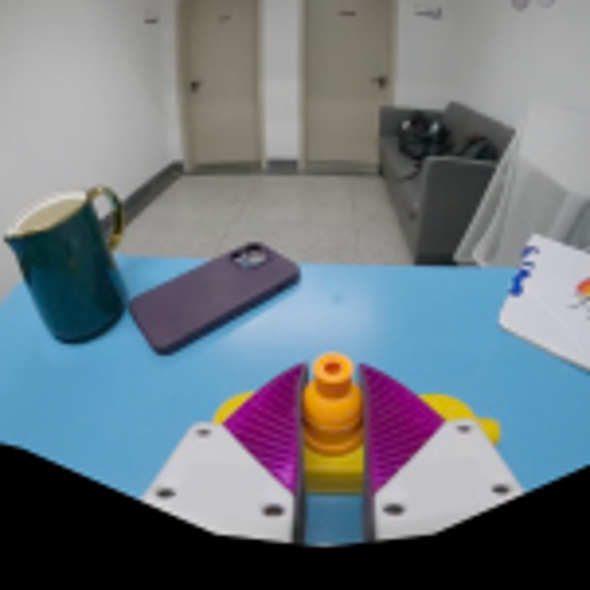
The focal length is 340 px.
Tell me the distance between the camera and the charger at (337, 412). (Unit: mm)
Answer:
138 mm
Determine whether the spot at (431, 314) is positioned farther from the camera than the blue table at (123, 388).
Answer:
yep
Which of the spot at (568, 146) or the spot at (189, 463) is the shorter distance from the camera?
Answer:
the spot at (189, 463)
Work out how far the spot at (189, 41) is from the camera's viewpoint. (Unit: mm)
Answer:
2700 mm
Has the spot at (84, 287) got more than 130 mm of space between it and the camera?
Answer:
yep
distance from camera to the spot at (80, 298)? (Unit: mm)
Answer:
250 mm
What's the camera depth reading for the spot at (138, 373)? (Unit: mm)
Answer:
252 mm
